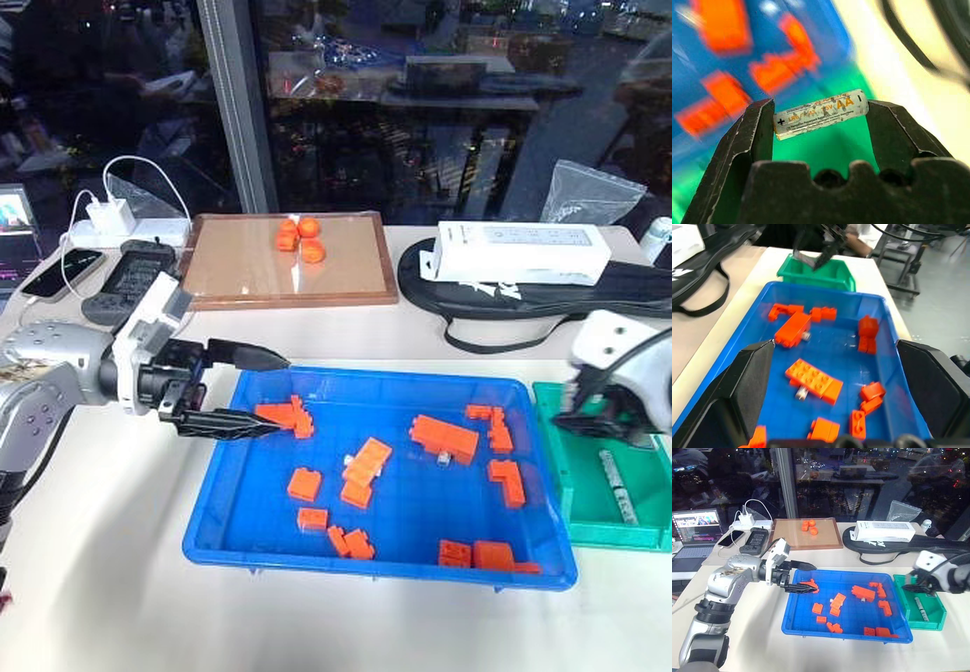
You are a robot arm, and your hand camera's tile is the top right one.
<question>So how long's the AA battery at [820, 114]? Measure in meters.</question>
<answer>0.047 m</answer>
<question>In the real world, how wide is the AA battery at [820, 114]? Measure in meters.</question>
<answer>0.013 m</answer>
<question>How far away does the AA battery at [820, 114] sit from the point where this was shot? Measure in meters.</question>
<answer>0.098 m</answer>
